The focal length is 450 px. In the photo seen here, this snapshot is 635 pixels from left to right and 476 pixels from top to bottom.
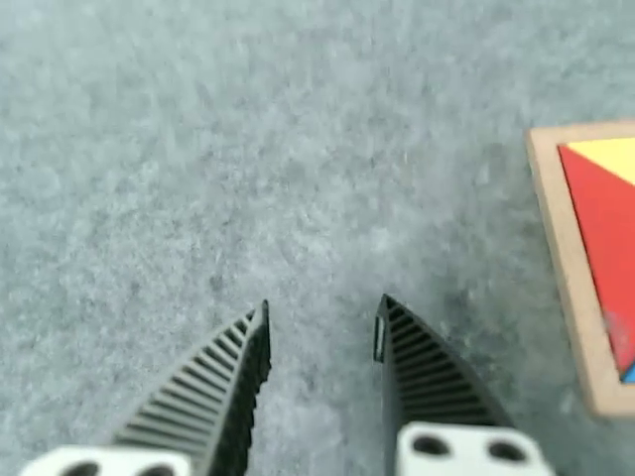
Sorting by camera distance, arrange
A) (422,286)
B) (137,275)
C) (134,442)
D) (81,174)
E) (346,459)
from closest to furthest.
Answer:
(134,442), (346,459), (422,286), (137,275), (81,174)

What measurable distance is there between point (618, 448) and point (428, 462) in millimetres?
120

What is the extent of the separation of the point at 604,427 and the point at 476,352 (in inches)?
1.82

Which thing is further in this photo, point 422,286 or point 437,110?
point 437,110

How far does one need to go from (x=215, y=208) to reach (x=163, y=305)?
2.02 inches

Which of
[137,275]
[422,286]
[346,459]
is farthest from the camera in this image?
[137,275]

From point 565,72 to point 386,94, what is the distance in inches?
3.21

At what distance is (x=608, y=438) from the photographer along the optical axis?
149 mm

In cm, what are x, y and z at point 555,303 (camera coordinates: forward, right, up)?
(17.2, 9.2, -2.4)

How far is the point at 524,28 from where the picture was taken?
224mm

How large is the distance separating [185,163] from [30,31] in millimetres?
168

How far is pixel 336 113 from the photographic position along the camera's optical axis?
0.740ft

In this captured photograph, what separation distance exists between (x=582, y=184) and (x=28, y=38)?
1.090 feet

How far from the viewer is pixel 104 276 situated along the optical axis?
21.1cm

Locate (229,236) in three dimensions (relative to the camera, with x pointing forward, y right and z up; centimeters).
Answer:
(20.9, -3.9, 0.2)

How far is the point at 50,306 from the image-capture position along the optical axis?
8.25 inches

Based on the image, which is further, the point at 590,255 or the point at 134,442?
the point at 590,255

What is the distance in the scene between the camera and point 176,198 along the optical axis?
222 mm

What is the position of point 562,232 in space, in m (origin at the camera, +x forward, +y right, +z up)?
(0.176, 0.097, 0.003)

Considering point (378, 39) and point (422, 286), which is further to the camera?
point (378, 39)

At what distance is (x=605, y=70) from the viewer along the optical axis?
0.667ft

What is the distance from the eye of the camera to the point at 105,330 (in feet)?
0.66

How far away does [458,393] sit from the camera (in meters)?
0.09
